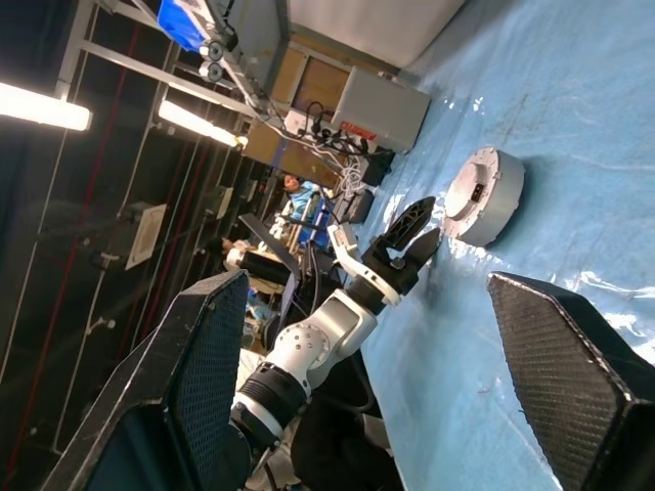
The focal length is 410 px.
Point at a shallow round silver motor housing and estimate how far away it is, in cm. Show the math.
Position in the image: (483, 194)
Edges: (461, 240), (505, 153)
Apparent size = sqrt((505 - 461)^2 + (240 - 153)^2) = 97 px
Actual size: about 7.8 cm
Distance from the camera = focal length * actual size / apparent size = 410 * 7.8 / 97 = 33.0 cm
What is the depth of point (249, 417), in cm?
35.6
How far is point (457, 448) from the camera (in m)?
0.30
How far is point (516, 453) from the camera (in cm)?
24.1
